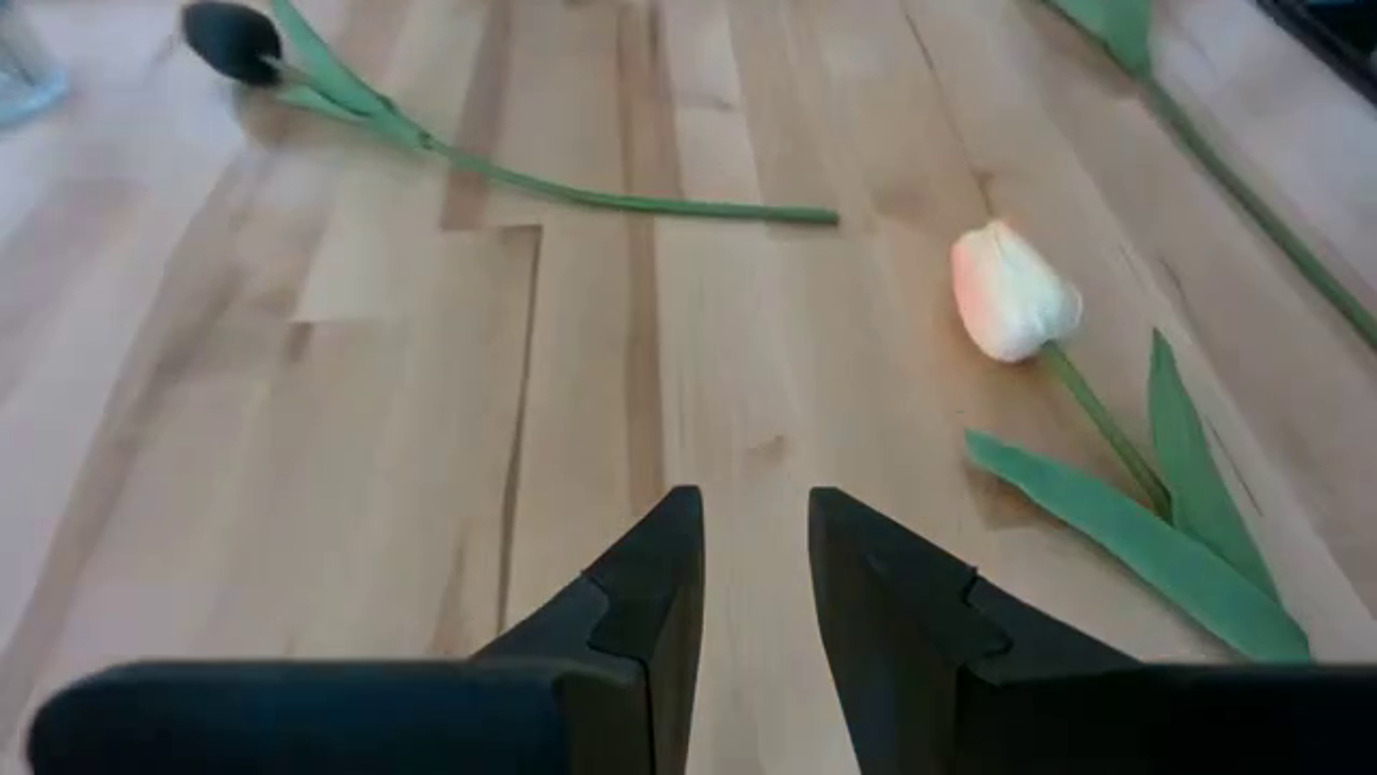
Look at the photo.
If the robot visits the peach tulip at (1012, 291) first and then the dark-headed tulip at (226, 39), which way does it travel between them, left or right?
left
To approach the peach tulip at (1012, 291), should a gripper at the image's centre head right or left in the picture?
right
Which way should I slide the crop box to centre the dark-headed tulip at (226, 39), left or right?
left
